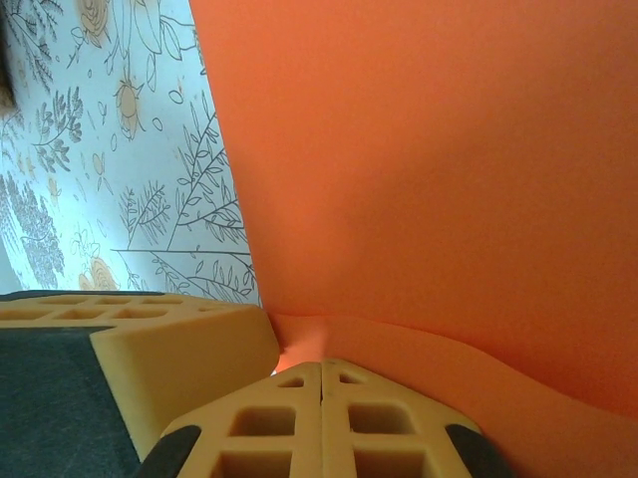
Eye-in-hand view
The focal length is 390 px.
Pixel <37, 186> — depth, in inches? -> approx. 10.2 inches
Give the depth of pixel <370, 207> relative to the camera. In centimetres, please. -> approx. 7.2 centimetres
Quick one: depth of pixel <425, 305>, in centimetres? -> approx. 7.0 centimetres
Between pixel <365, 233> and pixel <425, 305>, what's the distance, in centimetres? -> approx. 1.7 centimetres
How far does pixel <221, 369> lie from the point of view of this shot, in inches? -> approx. 3.3 inches
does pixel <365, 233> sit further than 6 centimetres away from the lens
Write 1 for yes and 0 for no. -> 1
